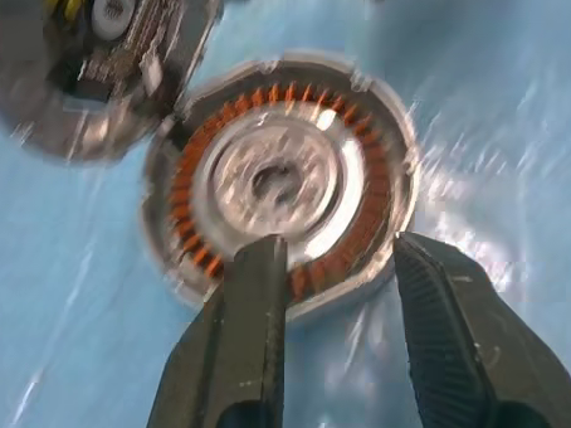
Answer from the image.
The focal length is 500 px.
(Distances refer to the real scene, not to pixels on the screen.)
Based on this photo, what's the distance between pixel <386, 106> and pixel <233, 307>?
9.0 centimeters
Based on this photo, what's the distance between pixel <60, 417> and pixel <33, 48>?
13.6 centimeters
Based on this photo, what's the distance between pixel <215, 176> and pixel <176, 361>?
8.0 centimeters
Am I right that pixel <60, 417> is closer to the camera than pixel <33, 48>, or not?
No
